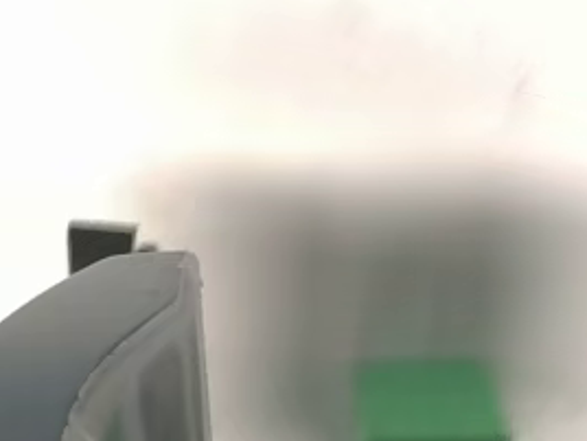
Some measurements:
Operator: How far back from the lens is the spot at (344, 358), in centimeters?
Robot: 26.4 cm
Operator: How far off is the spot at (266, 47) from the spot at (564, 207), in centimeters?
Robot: 9.3 cm
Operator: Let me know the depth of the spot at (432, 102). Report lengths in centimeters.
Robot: 23.6 cm
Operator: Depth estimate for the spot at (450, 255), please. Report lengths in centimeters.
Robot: 25.2 cm
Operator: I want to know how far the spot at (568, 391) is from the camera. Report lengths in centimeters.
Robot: 26.9 cm
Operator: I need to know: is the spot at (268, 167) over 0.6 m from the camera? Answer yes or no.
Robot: No
